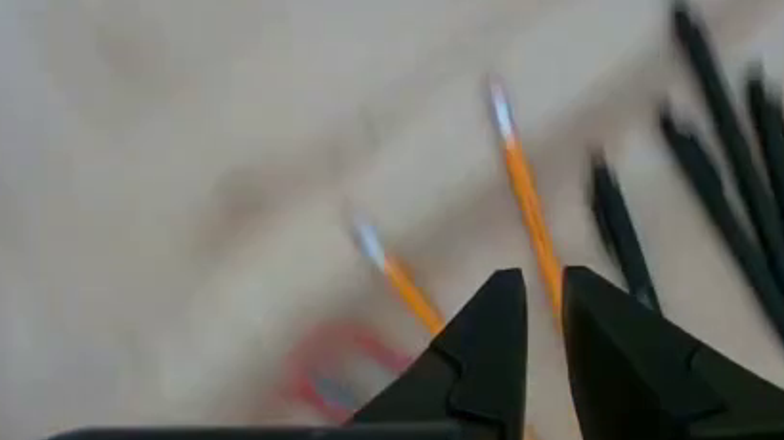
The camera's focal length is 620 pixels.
[INFO] the orange pencils at (526, 199) distance along gripper axis: 14.0 cm
